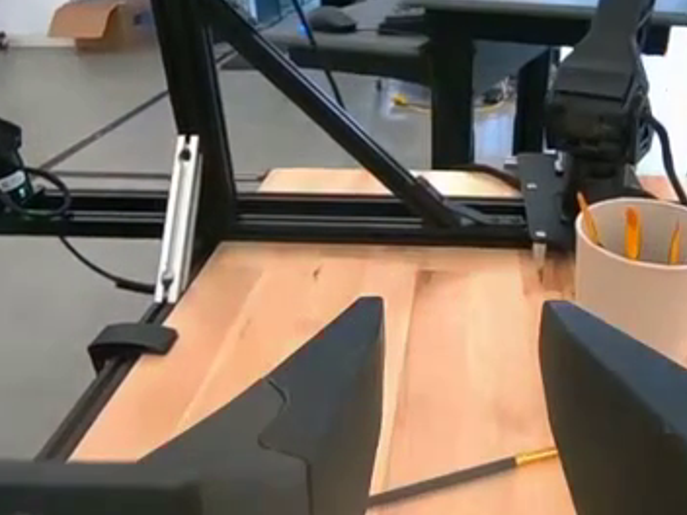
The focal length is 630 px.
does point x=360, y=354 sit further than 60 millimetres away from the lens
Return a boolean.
true
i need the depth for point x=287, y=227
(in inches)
24.4 inches
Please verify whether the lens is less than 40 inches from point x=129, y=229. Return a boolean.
true
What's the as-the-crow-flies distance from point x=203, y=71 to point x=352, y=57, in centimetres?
61.9 centimetres
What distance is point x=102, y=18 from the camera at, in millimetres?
5013 millimetres
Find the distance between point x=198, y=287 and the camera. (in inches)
22.2 inches
